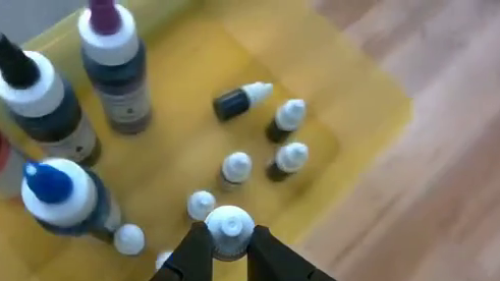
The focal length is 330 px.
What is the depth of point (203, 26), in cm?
27.7
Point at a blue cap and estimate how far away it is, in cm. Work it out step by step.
Position in the image: (48, 181)
Endpoints: (23, 173), (71, 194)
Size in pixels = √((71 - 23)² + (194 - 173)²) = 52 px
Real size ≈ 1.9 cm
Distance from the camera = focal length · real size / size in pixels = 330 · 1.9 / 52 = 12.1 cm
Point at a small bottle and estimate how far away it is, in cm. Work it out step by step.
Position in the image: (37, 95)
Endpoints: (16, 121), (64, 79)
Size in pixels = √((64 - 16)² + (121 - 79)²) = 64 px
Real size ≈ 3.0 cm
Distance from the camera = focal length · real size / size in pixels = 330 · 3.0 / 64 = 15.5 cm
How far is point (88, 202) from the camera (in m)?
0.14
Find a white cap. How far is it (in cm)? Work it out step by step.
Position in the image: (202, 202)
Endpoints: (189, 216), (210, 192)
Size in pixels = √((210 - 189)² + (216 - 192)²) = 32 px
Real size ≈ 2.1 cm
Distance from the camera = focal length · real size / size in pixels = 330 · 2.1 / 32 = 21.7 cm
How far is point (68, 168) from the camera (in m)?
0.14
